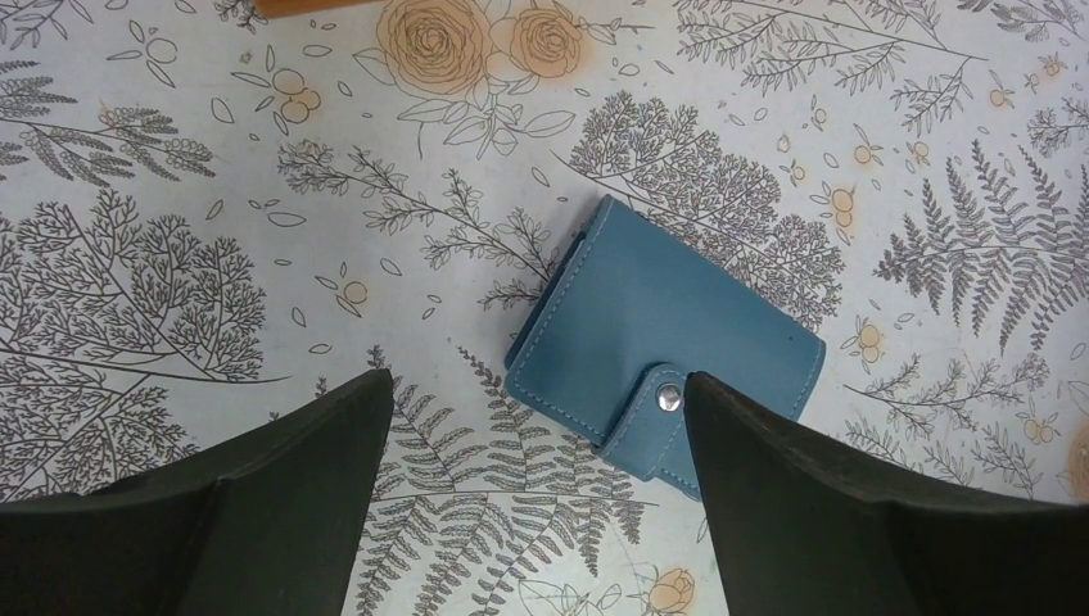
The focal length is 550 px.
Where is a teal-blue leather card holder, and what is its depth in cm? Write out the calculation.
Pixel: (645, 317)
Edges: (600, 455), (724, 271)
Span in pixels = sqrt((724 - 600)^2 + (455 - 271)^2) = 222 px
Actual span ≈ 7.9 cm
Distance = focal length * actual span / span in pixels = 550 * 7.9 / 222 = 19.6 cm
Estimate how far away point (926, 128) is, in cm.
25.0
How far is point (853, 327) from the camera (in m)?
0.23
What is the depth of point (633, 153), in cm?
21.0
